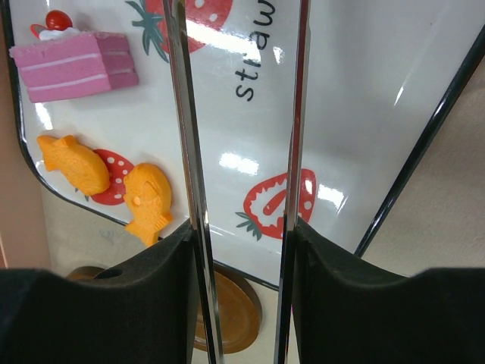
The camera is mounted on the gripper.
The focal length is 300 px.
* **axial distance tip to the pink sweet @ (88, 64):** 7.9 cm.
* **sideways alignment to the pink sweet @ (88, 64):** Left by 9.0 cm.
